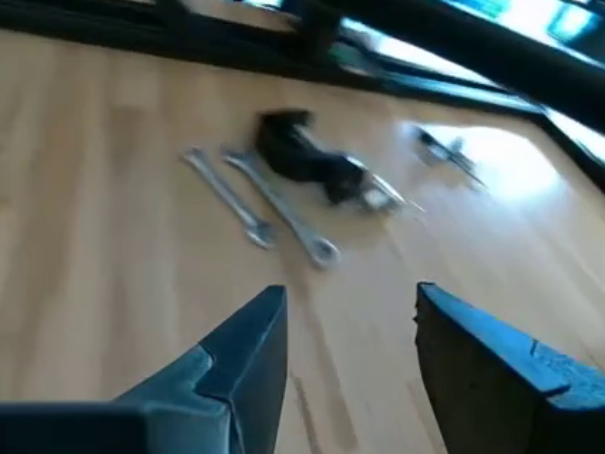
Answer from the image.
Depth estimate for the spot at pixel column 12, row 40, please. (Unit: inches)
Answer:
15.8 inches.
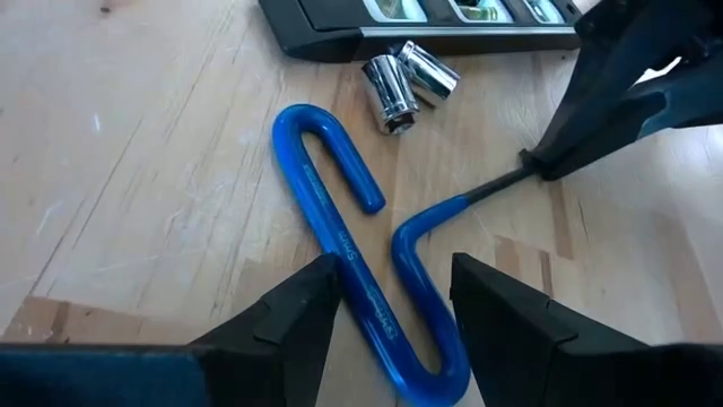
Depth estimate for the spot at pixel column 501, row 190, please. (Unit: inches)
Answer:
6.1 inches.
